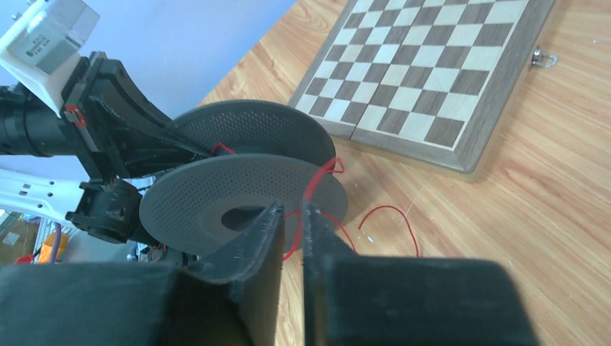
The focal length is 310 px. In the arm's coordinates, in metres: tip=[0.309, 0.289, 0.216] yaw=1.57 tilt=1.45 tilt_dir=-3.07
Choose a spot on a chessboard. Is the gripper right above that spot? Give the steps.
Chessboard: pixel (408, 88)
Going straight down, the gripper lands at: (410, 284)
Offset right in the image ≈ 0.046 m
Offset up in the image ≈ 0.209 m
Image right, in the arm's axes = (cos(yaw), sin(yaw)) = (cos(1.57), sin(1.57)) = (0.001, 1.000)
Image up, in the arm's axes = (-sin(yaw), cos(yaw)) = (-1.000, 0.001)
Move = offset right · image right + offset up · image up = 0.046 · (0.001, 1.000) + 0.209 · (-1.000, 0.001) = (-0.209, 0.046) m
Goal = tip + move = (0.309, 0.289) + (-0.209, 0.046) = (0.100, 0.335) m
Distance to move = √((-0.209)² + 0.046²) = 0.214 m
Lined up (within 0.02 m)? 0.214 ≥ 0.02, so no
